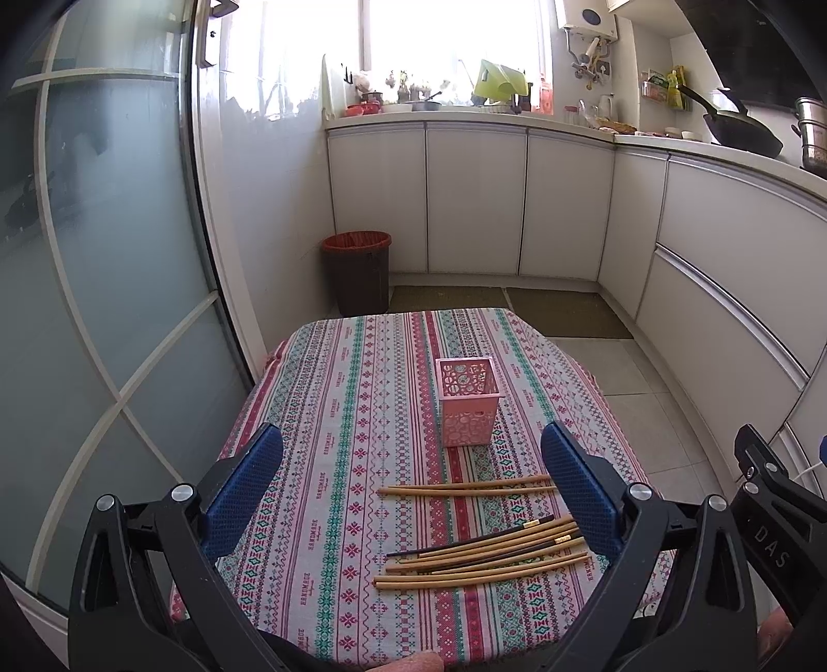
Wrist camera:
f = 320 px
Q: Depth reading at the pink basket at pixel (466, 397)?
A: Measured from the camera, the pink basket at pixel (466, 397) is 0.361 m away.
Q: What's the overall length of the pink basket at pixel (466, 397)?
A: The estimate for the length of the pink basket at pixel (466, 397) is 0.119 m.
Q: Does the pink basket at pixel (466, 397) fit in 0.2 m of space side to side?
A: yes
